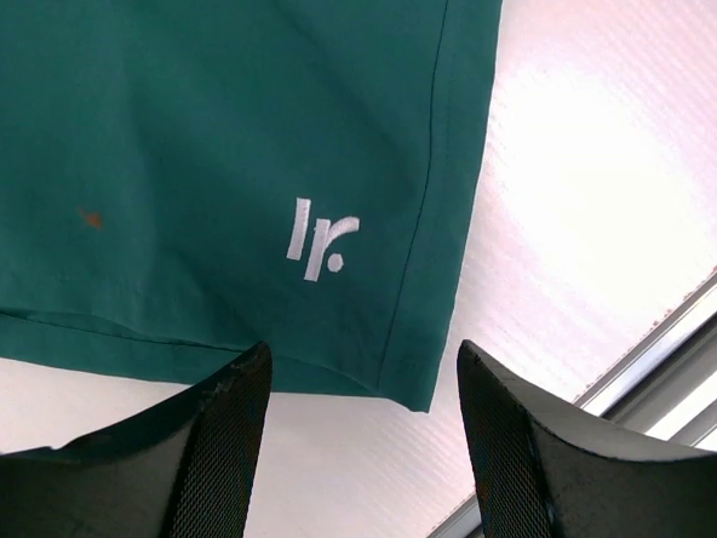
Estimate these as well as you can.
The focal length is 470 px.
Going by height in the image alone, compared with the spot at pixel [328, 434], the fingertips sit higher.
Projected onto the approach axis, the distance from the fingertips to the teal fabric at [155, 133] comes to 7.6cm.
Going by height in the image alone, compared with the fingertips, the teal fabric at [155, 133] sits higher.
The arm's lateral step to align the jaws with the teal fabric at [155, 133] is 8.2cm left.
